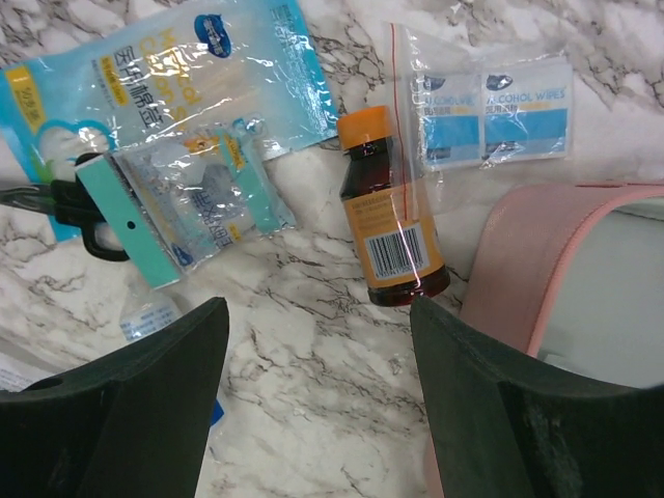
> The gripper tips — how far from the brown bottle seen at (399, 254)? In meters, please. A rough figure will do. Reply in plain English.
Straight-line range from the fingertips to the brown bottle seen at (399, 254): 0.07 metres.
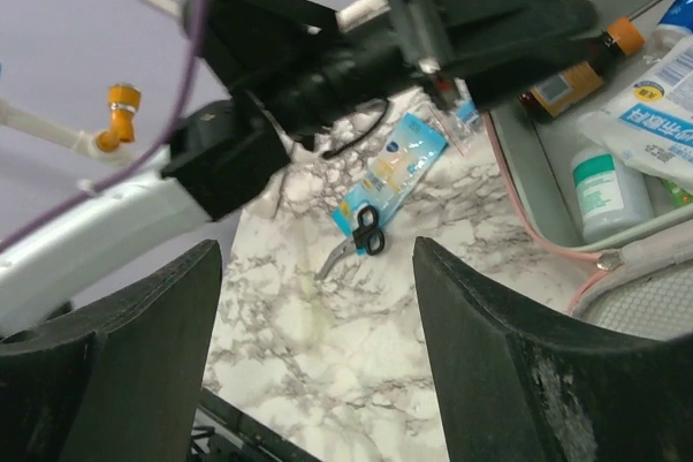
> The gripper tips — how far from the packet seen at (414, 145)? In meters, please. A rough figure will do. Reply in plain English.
Straight-line range from the fingertips to the packet seen at (414, 145): 0.42 metres.
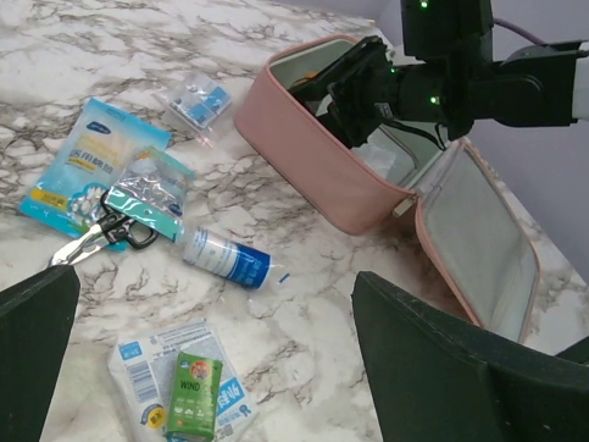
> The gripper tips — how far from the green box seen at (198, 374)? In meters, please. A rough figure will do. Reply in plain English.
Straight-line range from the fingertips to the green box seen at (198, 374): 0.22 metres.
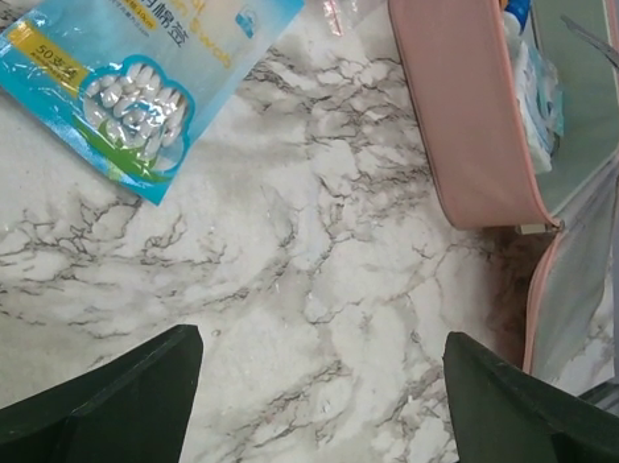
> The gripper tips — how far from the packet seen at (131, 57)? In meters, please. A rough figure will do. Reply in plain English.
Straight-line range from the fingertips to the packet seen at (131, 57): 0.19 metres.
